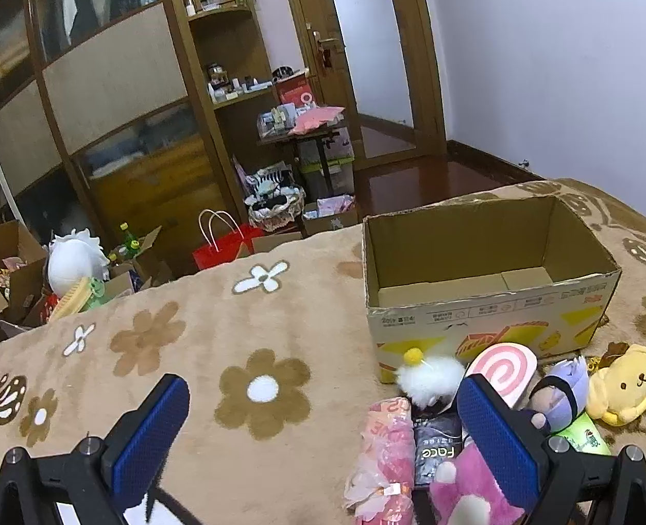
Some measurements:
Operator: Tell me: the blanket near [236, 339] or the spot at [243, 265], which is nearer the camera?
A) the blanket near [236, 339]
B) the spot at [243, 265]
Robot: A) the blanket near [236, 339]
Operator: Which one is closer up, the spot at [259, 159] or the spot at [60, 365]?
A) the spot at [60, 365]
B) the spot at [259, 159]
Robot: A) the spot at [60, 365]
Operator: What's the depth of the empty cardboard box near [488, 277] in this frame?
A) 37.5 centimetres
B) 61.3 centimetres
C) 100.0 centimetres
D) 163.3 centimetres
Robot: A) 37.5 centimetres
Operator: What's the depth to the spot at [376, 350]?
A) 26.6 centimetres
B) 46.9 centimetres
Robot: A) 26.6 centimetres
Operator: Range to the spot at [581, 315]?
A) 5.3 centimetres
B) 22.5 centimetres
C) 46.1 centimetres
D) 11.0 centimetres
Robot: B) 22.5 centimetres
Operator: i need the depth for the spot at [301, 96]
A) 341.7 centimetres
B) 493.8 centimetres
C) 236.4 centimetres
D) 163.6 centimetres
Robot: D) 163.6 centimetres
Operator: Estimate depth: the spot at [268, 229].
A) 137.0 centimetres
B) 233.6 centimetres
Robot: A) 137.0 centimetres
Operator: What is the distance between the spot at [301, 96] and the empty cardboard box near [488, 277], measured point to point?
A) 162.5 centimetres
B) 266.4 centimetres
Robot: A) 162.5 centimetres
